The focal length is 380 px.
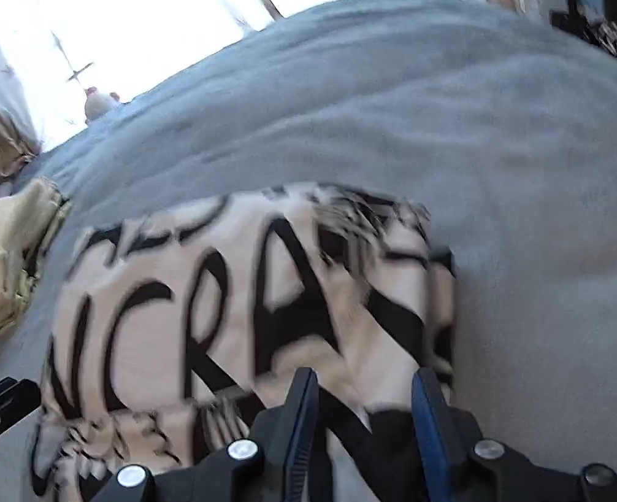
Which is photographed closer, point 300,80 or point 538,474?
point 538,474

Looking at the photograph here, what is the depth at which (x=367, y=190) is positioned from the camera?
30.9 cm

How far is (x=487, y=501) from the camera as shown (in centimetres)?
5.7

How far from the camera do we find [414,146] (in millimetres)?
330

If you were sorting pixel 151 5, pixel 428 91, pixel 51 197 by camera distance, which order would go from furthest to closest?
pixel 151 5, pixel 51 197, pixel 428 91

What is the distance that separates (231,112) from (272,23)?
61.4cm

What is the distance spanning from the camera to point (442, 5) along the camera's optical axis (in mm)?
645

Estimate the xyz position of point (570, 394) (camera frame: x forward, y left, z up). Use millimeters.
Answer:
(142, -128, -70)

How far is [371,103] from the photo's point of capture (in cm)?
41.7

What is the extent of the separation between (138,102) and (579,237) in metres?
1.08

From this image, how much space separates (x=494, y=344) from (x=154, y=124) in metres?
0.70

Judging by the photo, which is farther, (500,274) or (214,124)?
(214,124)

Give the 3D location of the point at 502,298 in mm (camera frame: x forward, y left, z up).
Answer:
(196, -112, -27)

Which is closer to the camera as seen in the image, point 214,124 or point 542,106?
point 542,106

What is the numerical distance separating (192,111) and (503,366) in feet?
2.08

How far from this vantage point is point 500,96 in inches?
13.47

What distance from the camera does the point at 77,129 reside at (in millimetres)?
1211

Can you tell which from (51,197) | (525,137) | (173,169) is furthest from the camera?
(51,197)

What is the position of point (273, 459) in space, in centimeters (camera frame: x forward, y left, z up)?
(7.5, 0.9, -4.6)

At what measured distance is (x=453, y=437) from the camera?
0.08 meters

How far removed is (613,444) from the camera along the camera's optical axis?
114mm

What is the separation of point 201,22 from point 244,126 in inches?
31.71

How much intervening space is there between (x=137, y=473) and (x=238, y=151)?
422 millimetres
